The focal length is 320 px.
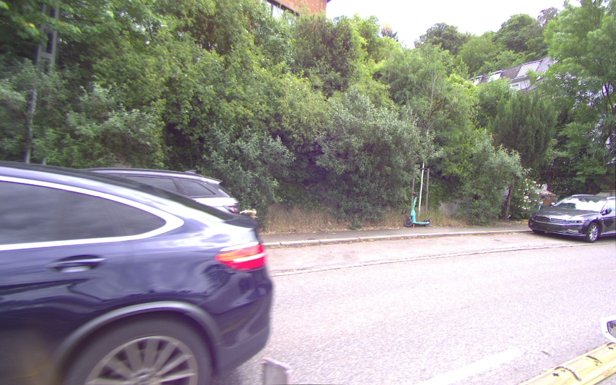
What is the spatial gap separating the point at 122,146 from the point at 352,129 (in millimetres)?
6416

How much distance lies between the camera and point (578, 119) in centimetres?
1826

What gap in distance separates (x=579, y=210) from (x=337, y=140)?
8490 millimetres

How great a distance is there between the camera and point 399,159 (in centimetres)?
1003

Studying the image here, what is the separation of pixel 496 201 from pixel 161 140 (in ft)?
40.9

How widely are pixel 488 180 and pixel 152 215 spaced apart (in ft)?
43.7

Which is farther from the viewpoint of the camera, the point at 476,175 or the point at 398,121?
the point at 476,175

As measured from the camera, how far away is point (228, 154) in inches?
321

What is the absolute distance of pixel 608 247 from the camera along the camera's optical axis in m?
8.96

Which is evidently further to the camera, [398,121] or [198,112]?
[398,121]

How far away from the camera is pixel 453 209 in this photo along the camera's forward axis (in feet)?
45.9

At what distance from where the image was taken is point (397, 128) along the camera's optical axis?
9313 millimetres

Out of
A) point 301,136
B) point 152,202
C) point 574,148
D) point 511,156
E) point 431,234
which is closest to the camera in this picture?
point 152,202

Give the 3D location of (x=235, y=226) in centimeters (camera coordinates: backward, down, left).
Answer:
(-221, 21, 52)

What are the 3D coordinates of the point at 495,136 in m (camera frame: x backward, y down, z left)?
(-13.79, -2.45, -8.10)

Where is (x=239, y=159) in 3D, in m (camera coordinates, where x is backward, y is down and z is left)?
(-8.21, -0.88, 1.84)

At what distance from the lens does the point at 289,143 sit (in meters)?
10.1

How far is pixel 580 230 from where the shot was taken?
10.3 m

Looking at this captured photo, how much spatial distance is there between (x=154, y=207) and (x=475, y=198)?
12985mm

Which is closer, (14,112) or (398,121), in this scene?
(14,112)

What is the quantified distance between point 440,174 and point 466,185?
6.20 feet

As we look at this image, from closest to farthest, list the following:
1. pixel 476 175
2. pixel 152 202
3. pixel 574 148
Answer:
pixel 152 202 → pixel 476 175 → pixel 574 148

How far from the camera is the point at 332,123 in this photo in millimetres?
11025
